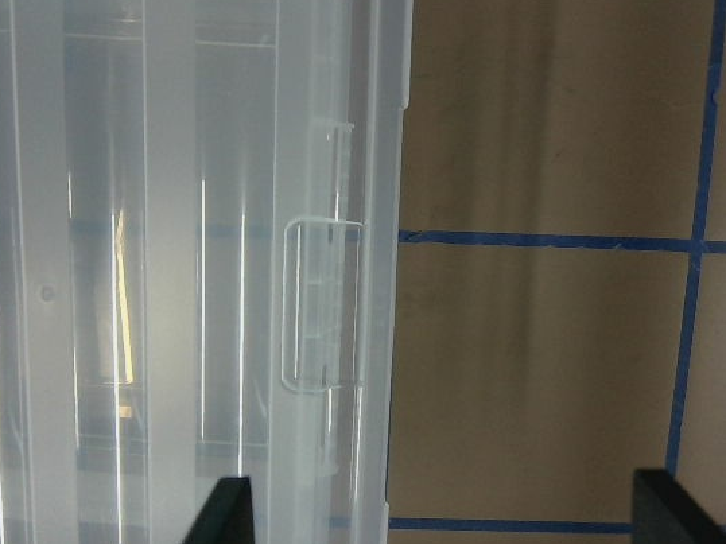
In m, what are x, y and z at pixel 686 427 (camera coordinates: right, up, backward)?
(0.258, -0.124, -0.490)

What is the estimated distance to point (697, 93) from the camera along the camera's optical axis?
1.463 feet

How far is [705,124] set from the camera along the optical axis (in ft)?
1.475

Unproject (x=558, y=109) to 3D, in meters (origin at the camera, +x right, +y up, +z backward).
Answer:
(0.143, 0.119, -0.452)

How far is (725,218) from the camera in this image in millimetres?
461

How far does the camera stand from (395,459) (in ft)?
1.643

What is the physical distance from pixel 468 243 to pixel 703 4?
0.788 ft

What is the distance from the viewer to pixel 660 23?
1.439 ft

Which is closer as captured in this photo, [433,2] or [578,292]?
[433,2]

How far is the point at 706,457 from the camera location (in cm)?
49.4

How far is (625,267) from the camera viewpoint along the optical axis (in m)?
0.470

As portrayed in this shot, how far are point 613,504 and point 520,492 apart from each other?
0.077 meters

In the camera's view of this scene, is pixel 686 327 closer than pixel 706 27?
No

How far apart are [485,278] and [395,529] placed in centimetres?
21.9

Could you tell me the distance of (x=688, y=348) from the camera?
1.571 feet

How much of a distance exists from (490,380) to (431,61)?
24.6 cm
